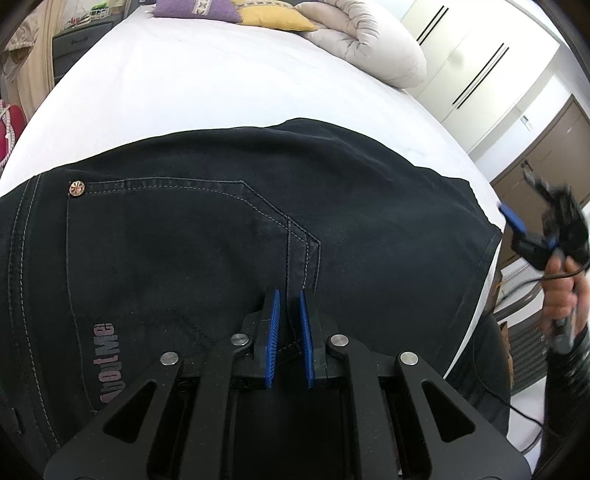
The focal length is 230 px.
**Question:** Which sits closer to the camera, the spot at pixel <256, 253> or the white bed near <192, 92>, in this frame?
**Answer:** spot at pixel <256, 253>

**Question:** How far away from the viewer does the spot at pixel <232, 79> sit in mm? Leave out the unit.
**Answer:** 302

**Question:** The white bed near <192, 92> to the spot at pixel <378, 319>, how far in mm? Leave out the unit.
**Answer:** 336

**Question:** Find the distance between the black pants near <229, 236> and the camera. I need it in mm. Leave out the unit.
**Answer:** 141

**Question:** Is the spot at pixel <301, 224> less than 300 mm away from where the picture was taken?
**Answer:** Yes.

